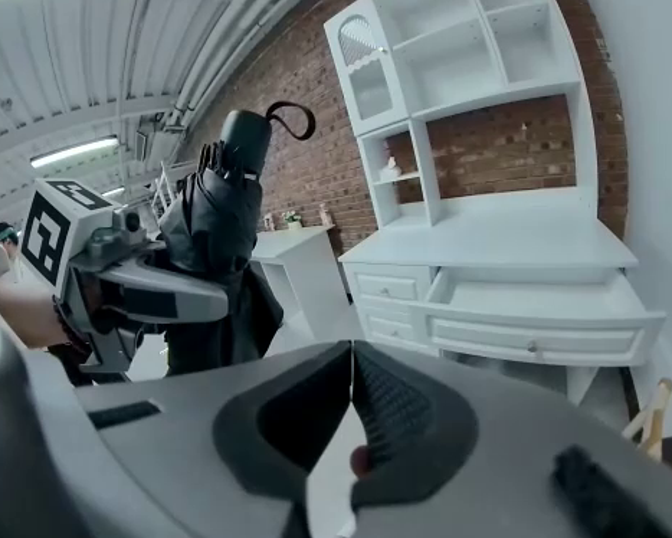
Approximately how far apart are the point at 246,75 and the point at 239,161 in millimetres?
2515

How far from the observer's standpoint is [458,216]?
98.4 cm

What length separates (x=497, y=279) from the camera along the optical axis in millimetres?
643

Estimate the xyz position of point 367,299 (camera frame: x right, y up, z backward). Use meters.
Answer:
(0.139, -0.139, -0.964)

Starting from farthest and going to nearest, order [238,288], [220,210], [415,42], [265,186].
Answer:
[265,186], [415,42], [238,288], [220,210]

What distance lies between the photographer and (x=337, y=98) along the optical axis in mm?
1240

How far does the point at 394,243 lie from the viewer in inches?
36.32

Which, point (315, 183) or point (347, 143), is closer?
point (347, 143)

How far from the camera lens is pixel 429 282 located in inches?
28.46

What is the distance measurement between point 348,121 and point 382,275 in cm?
113.2

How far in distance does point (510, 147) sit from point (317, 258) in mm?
1455

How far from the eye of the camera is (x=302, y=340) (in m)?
1.72

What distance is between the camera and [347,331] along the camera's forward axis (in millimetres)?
1681

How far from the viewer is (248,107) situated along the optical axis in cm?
179.7

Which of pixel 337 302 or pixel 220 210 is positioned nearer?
pixel 220 210

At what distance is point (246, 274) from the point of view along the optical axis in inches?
8.21

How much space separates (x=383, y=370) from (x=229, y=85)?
3.02 metres

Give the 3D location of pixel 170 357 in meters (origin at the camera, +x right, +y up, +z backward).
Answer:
(-0.144, -0.082, -0.165)

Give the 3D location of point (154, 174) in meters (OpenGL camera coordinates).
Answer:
(-3.735, 1.751, -3.467)

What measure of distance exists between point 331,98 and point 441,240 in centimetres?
128.4

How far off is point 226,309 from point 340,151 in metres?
1.56

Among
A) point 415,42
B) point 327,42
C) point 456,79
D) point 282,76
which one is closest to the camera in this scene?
point 415,42

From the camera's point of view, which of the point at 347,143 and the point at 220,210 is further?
the point at 347,143
